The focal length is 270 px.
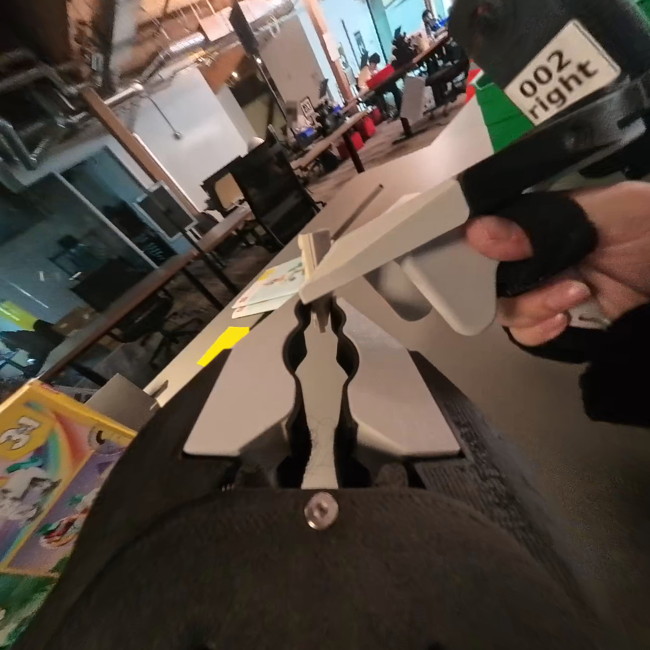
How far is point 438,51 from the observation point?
3.596 metres

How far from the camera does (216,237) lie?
2.130 m

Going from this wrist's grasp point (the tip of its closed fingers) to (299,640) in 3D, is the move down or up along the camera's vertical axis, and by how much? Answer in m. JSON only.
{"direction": "down", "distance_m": 0.058}

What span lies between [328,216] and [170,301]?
2464 millimetres

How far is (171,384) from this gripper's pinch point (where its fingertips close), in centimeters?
38.0

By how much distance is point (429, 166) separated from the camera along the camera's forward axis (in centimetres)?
49.5

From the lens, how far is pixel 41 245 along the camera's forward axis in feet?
14.268

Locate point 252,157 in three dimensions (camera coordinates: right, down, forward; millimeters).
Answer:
(-475, -1102, 1792)

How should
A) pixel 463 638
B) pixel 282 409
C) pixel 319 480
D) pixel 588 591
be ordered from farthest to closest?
pixel 319 480
pixel 588 591
pixel 282 409
pixel 463 638

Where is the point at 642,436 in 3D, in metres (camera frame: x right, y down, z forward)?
(0.144, 0.051, 0.123)

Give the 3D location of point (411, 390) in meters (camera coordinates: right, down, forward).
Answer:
(0.025, 0.019, 0.080)

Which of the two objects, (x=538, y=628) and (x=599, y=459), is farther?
(x=599, y=459)

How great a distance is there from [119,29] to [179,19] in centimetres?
224.4

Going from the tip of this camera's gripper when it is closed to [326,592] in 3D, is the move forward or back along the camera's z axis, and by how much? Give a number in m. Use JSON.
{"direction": "back", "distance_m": 0.111}

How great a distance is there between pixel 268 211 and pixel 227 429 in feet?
7.070

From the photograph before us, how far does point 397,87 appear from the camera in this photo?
3924 mm

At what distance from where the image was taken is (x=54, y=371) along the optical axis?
1.640 metres

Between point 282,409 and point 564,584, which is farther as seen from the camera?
point 282,409

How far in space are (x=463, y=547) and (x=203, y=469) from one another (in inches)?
2.06

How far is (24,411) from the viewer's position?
0.199 metres

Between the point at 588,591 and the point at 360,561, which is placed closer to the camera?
the point at 360,561

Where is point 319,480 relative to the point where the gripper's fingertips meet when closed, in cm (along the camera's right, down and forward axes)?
(-0.4, 12.3, 3.7)

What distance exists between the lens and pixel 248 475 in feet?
0.193

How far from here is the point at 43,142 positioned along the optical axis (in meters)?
3.816

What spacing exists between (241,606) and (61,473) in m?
0.270

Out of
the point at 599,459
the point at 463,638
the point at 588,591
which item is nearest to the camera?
the point at 463,638

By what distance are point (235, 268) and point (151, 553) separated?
13.410ft
